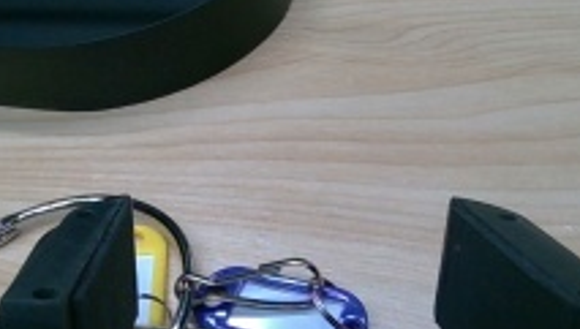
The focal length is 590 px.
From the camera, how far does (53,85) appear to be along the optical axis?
22.3 cm

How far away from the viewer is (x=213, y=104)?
224 mm

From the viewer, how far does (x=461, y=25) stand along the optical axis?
0.24m

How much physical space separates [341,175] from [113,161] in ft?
0.27

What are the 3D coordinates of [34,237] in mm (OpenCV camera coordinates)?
(-84, 24, 185)

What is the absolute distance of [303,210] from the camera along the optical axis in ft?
0.59

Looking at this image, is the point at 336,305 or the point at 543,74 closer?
the point at 336,305

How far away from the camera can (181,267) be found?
6.61 inches

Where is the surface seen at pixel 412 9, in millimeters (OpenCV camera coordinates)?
(49, -62, 252)

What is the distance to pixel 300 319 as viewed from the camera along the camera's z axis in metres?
0.15

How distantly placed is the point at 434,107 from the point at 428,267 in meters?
0.07

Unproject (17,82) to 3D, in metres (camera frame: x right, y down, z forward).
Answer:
(-0.106, -0.032, 0.226)

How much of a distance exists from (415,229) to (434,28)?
0.10 meters

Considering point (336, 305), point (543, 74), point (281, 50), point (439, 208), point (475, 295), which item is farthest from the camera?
point (281, 50)

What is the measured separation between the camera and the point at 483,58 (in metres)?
0.22

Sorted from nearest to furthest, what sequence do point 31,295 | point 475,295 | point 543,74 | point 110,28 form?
point 31,295, point 475,295, point 543,74, point 110,28

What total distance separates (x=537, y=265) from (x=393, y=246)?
0.09 m

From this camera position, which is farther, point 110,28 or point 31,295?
point 110,28

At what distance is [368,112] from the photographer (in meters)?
0.21

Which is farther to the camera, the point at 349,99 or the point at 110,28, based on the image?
the point at 110,28

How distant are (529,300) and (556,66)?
0.520ft

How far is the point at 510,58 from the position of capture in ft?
0.73

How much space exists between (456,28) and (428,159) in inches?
2.85
